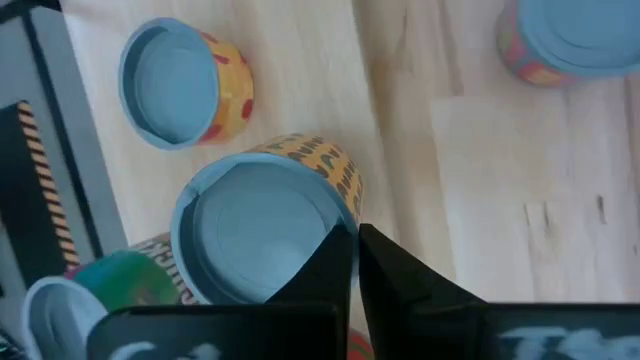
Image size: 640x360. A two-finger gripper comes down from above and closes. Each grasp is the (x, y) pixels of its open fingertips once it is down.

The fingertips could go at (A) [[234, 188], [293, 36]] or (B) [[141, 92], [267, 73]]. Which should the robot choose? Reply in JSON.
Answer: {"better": "B", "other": "slips"}

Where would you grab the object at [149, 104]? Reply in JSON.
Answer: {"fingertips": [[196, 163], [203, 8]]}

